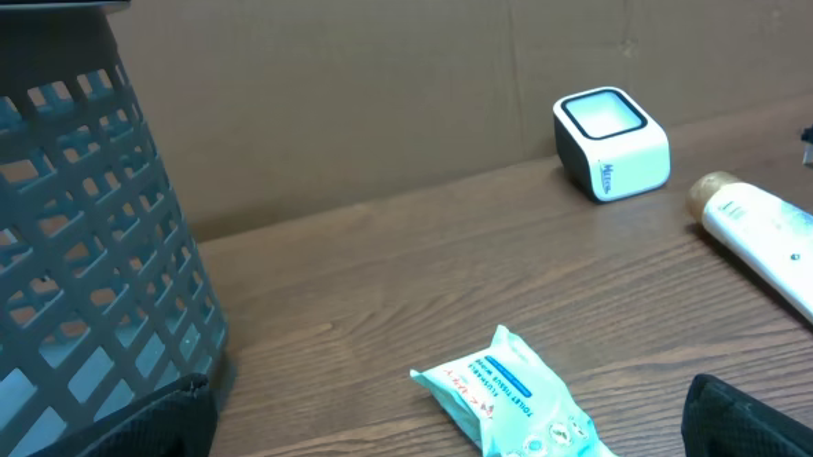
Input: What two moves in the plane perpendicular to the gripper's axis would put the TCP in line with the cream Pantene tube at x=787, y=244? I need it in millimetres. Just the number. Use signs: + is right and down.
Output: (244, 67)
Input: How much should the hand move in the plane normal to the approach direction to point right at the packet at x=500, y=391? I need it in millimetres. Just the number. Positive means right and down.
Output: (34, 121)
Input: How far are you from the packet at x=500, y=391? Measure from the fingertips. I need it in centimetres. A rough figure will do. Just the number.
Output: 18
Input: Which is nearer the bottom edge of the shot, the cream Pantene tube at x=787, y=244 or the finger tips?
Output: the finger tips
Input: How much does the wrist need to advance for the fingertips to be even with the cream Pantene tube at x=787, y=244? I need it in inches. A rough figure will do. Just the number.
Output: 8
